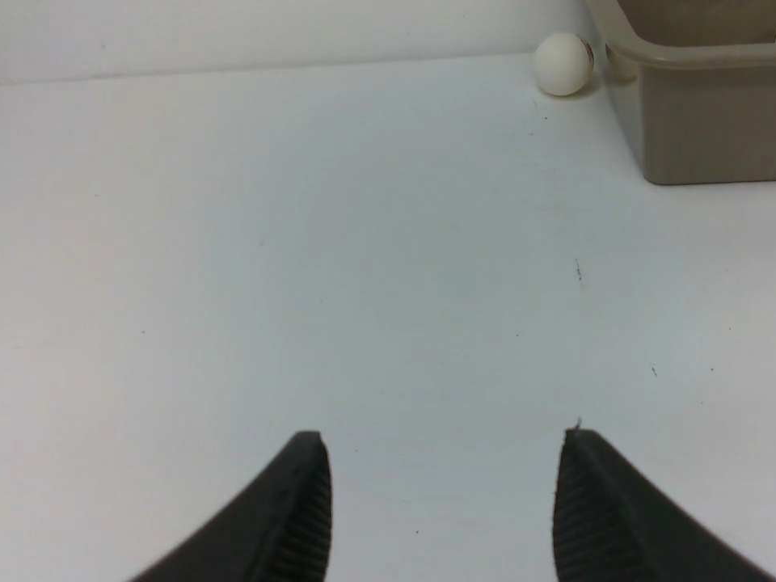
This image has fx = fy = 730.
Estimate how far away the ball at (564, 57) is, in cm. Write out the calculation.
Real size ≈ 4.2 cm
Endpoints: (564, 32), (564, 96)
Size in pixels = 96 - 32 = 64 px
Distance from the camera = focal length * real size / size in pixels = 730 * 4.2 / 64 = 47.9 cm
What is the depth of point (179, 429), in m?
0.307
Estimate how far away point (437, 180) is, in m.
0.444
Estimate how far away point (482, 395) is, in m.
0.314
